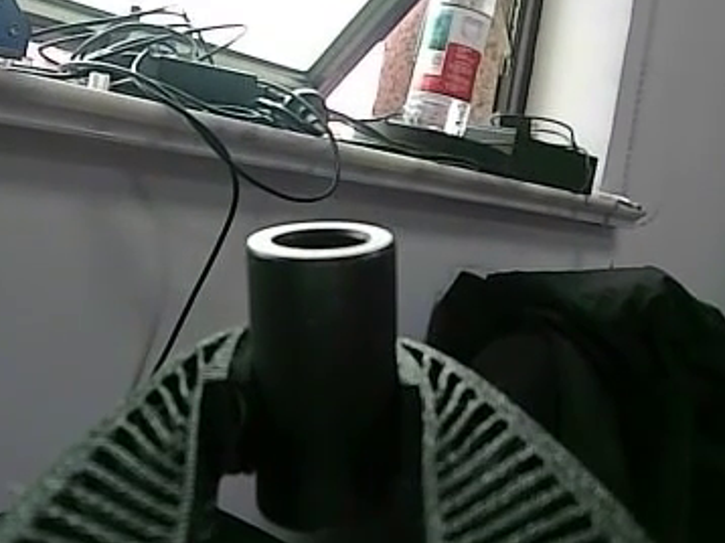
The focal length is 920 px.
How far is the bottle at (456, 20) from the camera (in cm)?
96.2
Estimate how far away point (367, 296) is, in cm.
11.7
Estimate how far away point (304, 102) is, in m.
0.772
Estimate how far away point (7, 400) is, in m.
0.585
